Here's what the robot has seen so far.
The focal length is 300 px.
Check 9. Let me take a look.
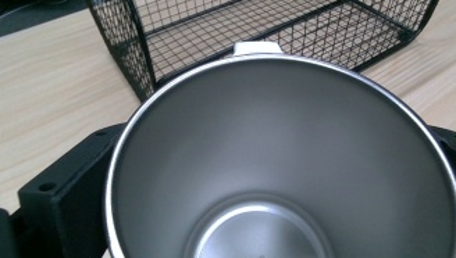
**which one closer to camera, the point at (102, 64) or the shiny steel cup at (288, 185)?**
the shiny steel cup at (288, 185)

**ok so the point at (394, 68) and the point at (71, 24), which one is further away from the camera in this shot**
the point at (71, 24)

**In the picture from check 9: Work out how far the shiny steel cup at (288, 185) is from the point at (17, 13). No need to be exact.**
206 centimeters

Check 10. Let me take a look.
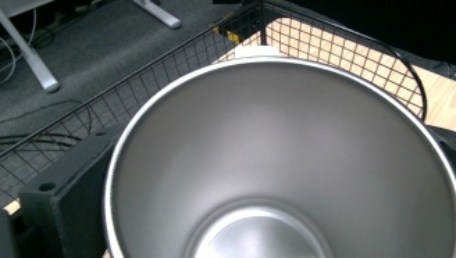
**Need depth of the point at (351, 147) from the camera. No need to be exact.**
9 centimeters

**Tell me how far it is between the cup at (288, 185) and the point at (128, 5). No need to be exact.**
227 centimeters

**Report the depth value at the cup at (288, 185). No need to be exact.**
11 centimeters

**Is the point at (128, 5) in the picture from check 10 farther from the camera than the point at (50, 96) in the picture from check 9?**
yes

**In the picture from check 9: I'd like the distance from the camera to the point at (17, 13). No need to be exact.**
169 centimeters

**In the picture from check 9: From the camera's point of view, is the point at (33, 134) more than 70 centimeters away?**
no

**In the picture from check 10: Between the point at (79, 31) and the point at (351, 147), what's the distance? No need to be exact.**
215 centimeters

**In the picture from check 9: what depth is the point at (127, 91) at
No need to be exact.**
33 centimeters

